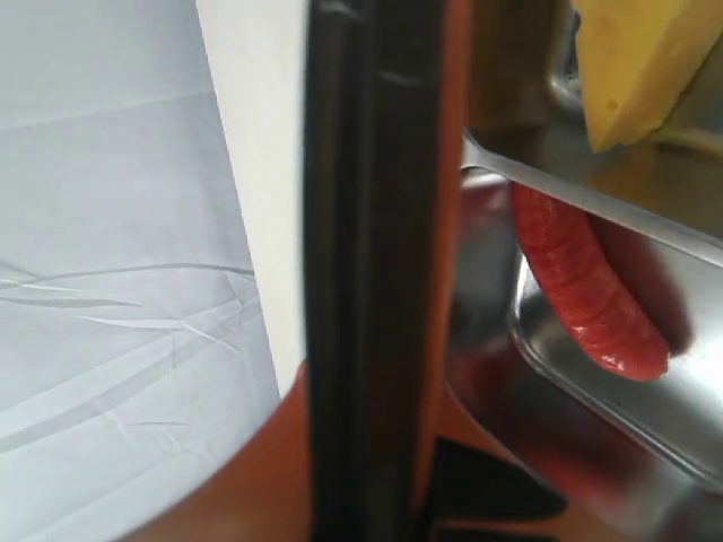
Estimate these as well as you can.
1. Between the spot at pixel (78, 280) and the box at (565, 195), what's closest to the camera?
Options: the box at (565, 195) | the spot at pixel (78, 280)
the box at (565, 195)
2. How far back from the lens is the spot at pixel (559, 44)?
Options: 77 cm | 21 cm | 11 cm | 41 cm
21 cm
3. Which object has the greater depth, the spot at pixel (286, 35) or the spot at pixel (254, 92)?
Options: the spot at pixel (286, 35) | the spot at pixel (254, 92)
the spot at pixel (254, 92)
4. Camera distance of the spot at pixel (695, 221)?
Options: 7 cm | 15 cm | 29 cm | 4 cm
15 cm
5. the spot at pixel (215, 357) or the spot at pixel (499, 426) nearer to camera
Options: the spot at pixel (499, 426) | the spot at pixel (215, 357)
the spot at pixel (499, 426)
6. need distance the box at (565, 195) to the spot at pixel (286, 35)
Options: 29 cm | 62 cm
29 cm
